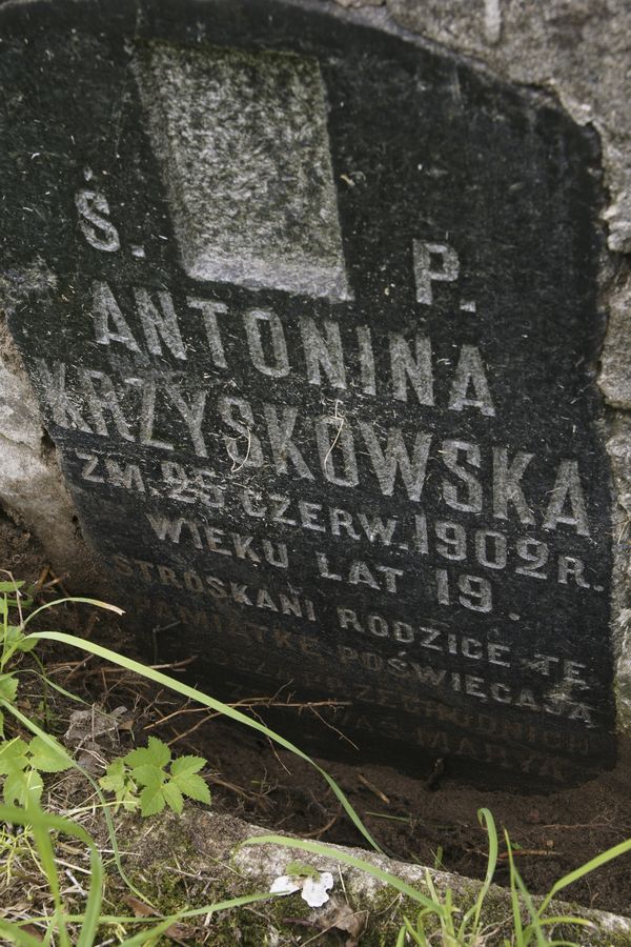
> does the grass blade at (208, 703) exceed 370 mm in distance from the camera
Yes.
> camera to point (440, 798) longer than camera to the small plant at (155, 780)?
Yes.
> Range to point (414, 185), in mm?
It's 777 mm away.
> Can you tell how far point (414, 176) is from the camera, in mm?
Estimated at 774 mm.
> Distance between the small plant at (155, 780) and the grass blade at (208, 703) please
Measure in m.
The distance is about 0.071 m.
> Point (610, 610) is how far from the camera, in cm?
Looks like 90.2 cm.
